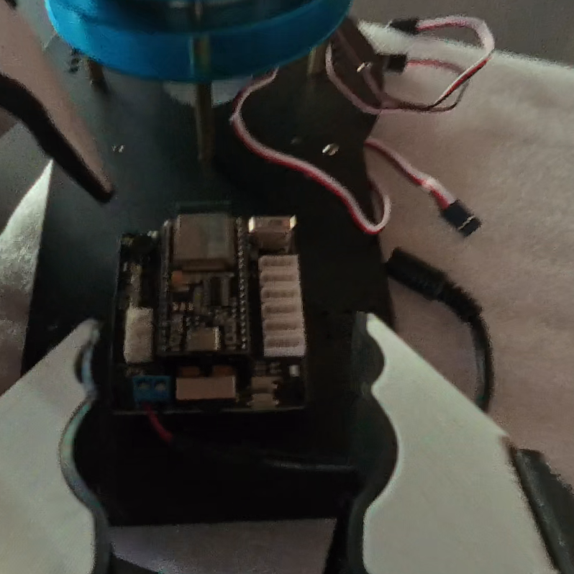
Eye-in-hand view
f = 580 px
camera to the circuit board near (215, 313) distance pls -> The circuit board near (215, 313) sits about 17.3 cm away.
Depth reading at the surface at (385, 423)? -> 9.8 cm from the camera.
Which is nearer in depth, the surface at (172, 462) or the surface at (366, 179)? -> It looks like the surface at (172, 462) is nearer.
